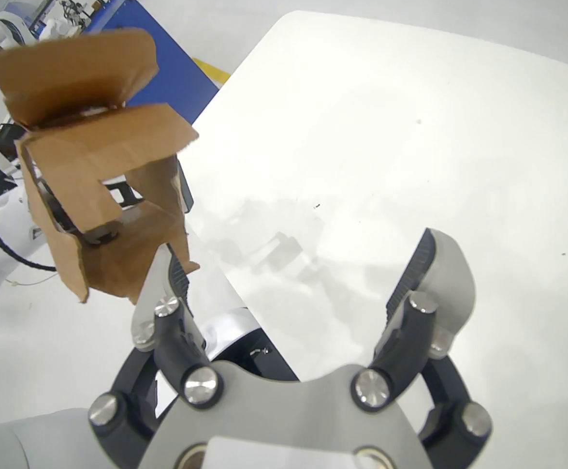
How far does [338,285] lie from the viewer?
343 mm

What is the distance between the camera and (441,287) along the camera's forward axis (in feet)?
0.268

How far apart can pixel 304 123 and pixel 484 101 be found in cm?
28.8

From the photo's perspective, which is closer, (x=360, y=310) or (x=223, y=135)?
(x=360, y=310)

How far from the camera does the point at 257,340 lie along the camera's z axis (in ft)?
2.535

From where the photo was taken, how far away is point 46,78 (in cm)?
9.3

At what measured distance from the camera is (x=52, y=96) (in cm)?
10.2

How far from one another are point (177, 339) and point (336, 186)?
0.358m

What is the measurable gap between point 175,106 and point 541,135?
1.578 metres

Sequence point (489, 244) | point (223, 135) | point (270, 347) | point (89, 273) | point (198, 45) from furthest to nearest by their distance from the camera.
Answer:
1. point (198, 45)
2. point (270, 347)
3. point (223, 135)
4. point (489, 244)
5. point (89, 273)

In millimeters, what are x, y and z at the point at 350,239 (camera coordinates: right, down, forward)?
(106, 7, 354)

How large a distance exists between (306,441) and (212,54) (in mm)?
2711

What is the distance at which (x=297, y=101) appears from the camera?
486 millimetres

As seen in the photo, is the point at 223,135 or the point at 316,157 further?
the point at 223,135

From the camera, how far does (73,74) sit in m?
0.099

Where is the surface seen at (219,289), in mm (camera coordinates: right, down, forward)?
(-342, 302, 1296)

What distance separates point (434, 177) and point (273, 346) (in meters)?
0.681

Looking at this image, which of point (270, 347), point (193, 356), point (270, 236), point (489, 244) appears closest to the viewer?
point (193, 356)

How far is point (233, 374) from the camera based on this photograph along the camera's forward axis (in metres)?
0.062

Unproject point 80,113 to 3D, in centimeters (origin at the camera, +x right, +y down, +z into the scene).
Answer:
(-11.6, -6.9, 12.5)

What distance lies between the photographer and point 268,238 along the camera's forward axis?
1.379ft

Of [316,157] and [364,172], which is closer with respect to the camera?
[364,172]

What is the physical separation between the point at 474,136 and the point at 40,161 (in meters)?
0.454
